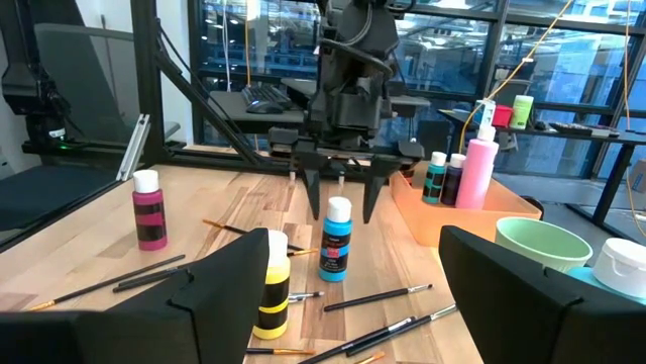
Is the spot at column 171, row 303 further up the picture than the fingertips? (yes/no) No.
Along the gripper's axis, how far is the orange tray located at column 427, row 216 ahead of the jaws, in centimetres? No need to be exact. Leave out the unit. 33
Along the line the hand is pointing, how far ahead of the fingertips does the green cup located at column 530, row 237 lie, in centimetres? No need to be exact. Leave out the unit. 21
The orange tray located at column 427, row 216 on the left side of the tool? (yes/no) No.
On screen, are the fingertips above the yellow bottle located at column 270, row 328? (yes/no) Yes.
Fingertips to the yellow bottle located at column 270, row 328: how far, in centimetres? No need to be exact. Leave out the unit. 23
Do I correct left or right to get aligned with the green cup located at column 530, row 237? right
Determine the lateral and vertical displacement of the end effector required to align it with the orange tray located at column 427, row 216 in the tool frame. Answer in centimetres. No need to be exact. right by 13 and down by 16
